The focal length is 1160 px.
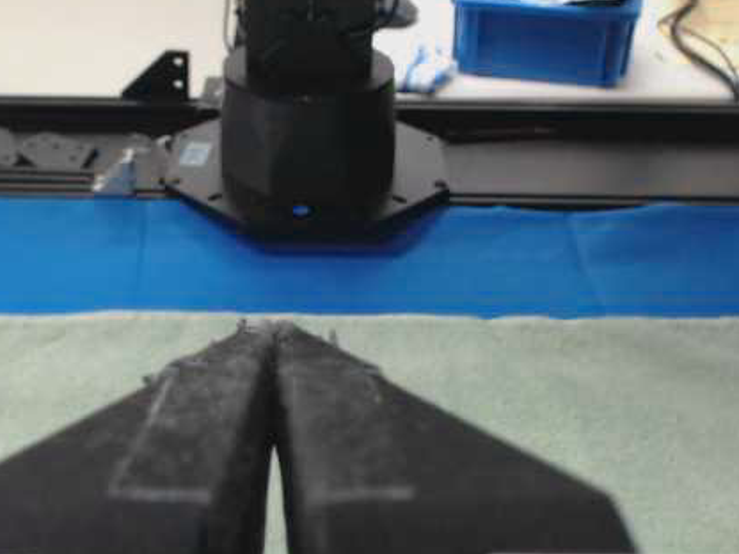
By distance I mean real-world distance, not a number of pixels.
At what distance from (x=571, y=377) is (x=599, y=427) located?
4.0 centimetres

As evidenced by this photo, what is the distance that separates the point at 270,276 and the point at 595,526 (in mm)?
562

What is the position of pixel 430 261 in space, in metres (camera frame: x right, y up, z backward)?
(0.035, 0.009, -0.668)

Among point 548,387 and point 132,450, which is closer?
point 132,450

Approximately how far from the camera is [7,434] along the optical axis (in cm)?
50.8

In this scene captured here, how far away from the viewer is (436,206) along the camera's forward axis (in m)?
0.719

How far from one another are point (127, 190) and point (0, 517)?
0.647 meters

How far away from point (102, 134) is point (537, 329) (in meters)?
0.365

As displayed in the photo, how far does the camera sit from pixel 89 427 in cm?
10.6

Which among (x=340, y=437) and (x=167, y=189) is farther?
(x=167, y=189)

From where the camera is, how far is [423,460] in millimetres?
99

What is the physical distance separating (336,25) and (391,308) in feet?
0.511

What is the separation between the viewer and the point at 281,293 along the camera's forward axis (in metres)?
0.626

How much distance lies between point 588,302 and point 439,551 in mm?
568

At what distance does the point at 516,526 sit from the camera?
85 mm

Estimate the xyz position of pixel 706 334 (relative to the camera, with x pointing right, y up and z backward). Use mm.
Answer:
(175, -30, -615)

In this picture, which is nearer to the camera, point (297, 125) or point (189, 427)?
point (189, 427)

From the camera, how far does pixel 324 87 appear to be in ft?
2.130

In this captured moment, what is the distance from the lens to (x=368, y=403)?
115 millimetres

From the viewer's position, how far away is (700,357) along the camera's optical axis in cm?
59.7

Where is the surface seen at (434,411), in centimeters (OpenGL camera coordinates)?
(0.6, -1.3, -11.4)
